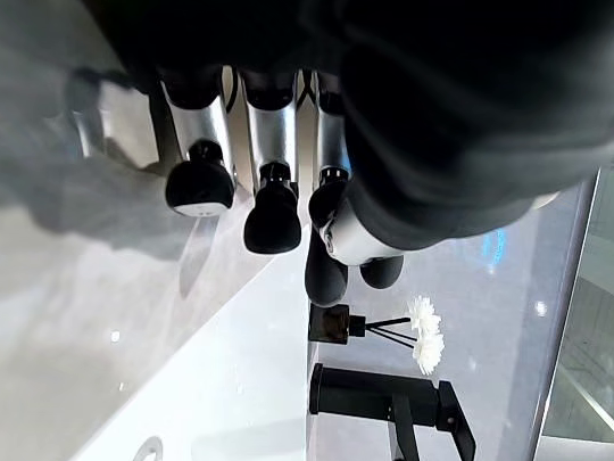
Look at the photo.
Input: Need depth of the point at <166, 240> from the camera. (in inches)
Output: Approx. 4.8 inches.
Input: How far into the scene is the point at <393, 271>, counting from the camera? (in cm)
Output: Approx. 12.8 centimetres.
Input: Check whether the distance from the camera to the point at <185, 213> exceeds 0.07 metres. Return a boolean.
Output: True
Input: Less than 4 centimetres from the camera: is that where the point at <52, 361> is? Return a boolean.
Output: False
